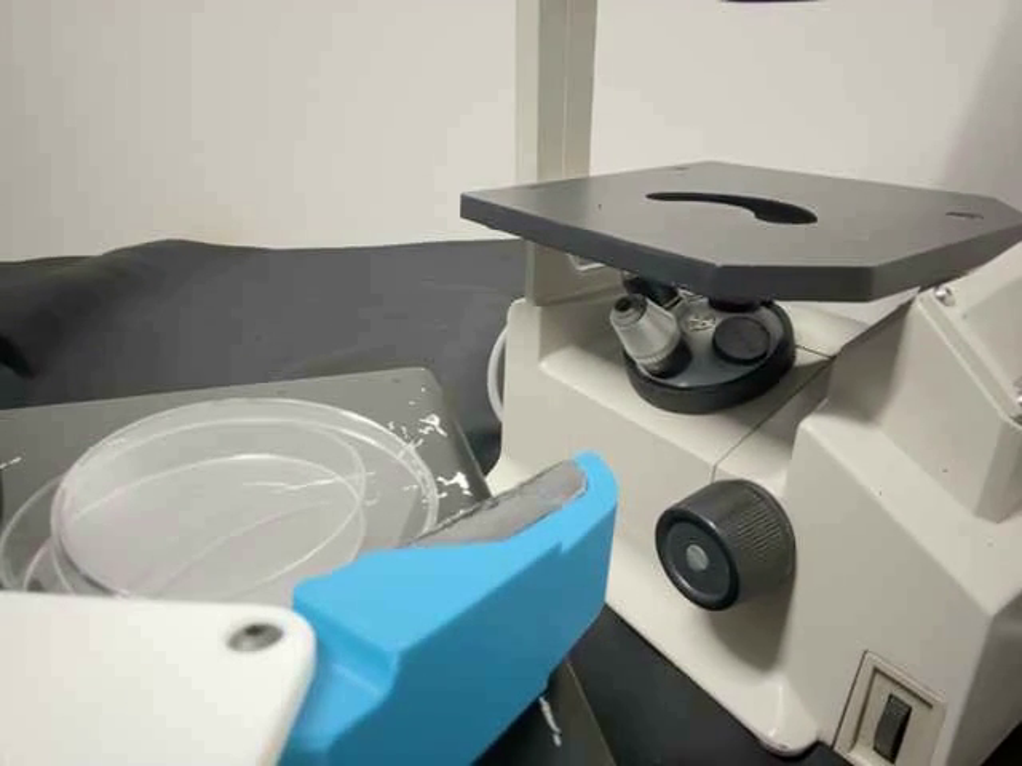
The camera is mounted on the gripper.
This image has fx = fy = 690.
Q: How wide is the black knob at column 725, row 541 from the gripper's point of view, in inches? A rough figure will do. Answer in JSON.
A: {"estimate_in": 2}
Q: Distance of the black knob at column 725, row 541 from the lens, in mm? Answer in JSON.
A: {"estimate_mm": 246}
